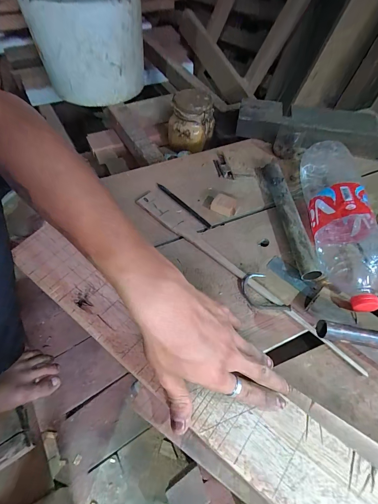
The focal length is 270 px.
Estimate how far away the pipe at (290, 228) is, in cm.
47.0
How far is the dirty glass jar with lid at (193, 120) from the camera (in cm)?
70.3
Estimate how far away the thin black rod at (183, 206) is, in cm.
49.0
